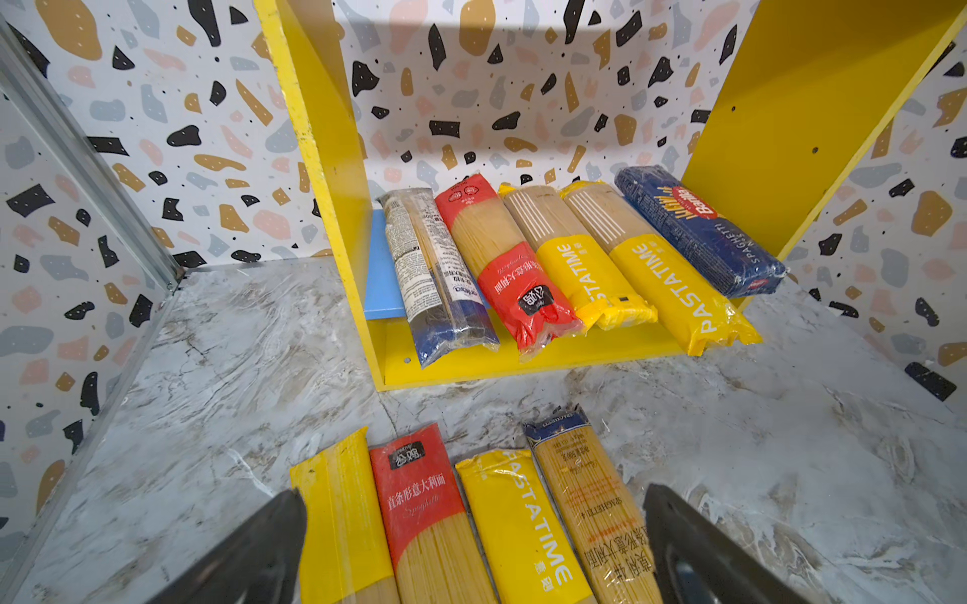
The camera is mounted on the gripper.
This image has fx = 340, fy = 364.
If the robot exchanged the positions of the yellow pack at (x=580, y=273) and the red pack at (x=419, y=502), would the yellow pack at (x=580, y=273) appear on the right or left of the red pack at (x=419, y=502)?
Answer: Left
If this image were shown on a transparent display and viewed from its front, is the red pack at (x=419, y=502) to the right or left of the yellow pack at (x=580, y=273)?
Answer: Left
